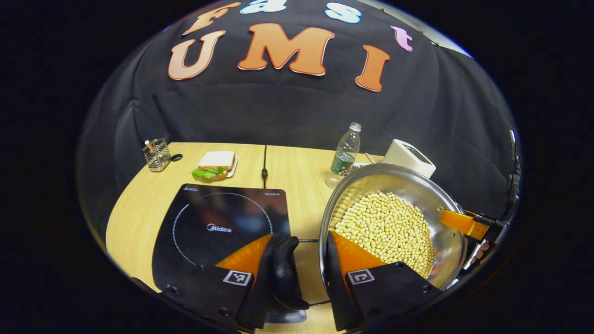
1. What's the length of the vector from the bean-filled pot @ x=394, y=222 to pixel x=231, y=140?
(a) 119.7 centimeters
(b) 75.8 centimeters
(b) 75.8 centimeters
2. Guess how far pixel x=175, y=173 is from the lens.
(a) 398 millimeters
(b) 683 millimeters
(a) 398 millimeters
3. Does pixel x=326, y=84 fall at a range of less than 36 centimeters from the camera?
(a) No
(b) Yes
(a) No
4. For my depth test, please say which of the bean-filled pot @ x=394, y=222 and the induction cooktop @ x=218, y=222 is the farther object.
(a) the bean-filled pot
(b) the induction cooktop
(b) the induction cooktop
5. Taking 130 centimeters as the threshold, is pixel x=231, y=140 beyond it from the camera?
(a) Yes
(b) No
(b) No
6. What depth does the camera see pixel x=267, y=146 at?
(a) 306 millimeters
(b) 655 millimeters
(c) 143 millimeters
(b) 655 millimeters
